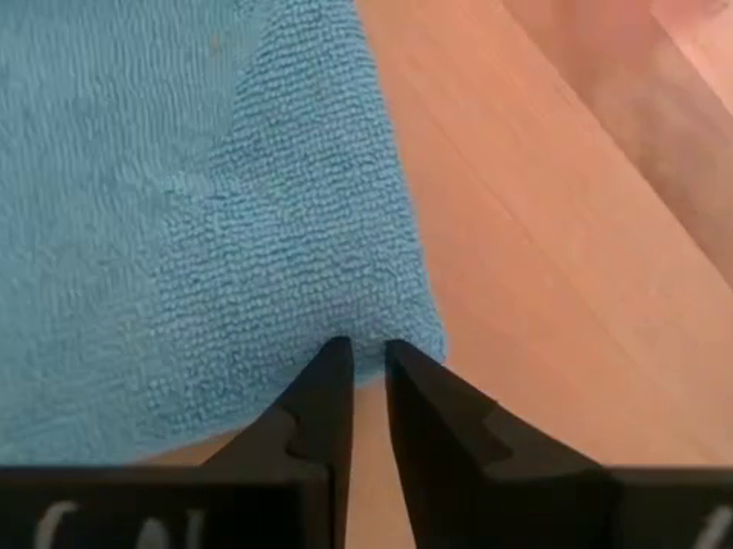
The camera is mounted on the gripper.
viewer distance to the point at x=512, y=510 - 0.049 m
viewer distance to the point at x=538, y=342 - 0.140 m
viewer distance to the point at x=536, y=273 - 0.143 m
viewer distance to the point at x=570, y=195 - 0.151 m
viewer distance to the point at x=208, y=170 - 0.107 m
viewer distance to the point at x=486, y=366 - 0.134 m
